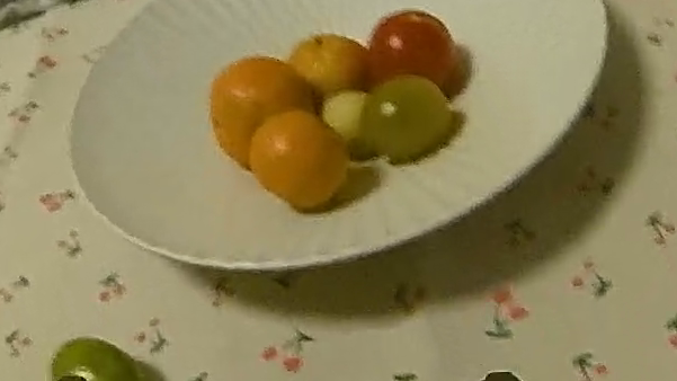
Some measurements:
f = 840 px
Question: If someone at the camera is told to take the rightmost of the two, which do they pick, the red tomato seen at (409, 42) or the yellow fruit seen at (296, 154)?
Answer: the red tomato

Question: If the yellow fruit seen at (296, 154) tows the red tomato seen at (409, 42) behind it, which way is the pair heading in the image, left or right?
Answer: left

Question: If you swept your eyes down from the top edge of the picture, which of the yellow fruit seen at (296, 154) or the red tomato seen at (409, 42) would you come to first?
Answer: the red tomato

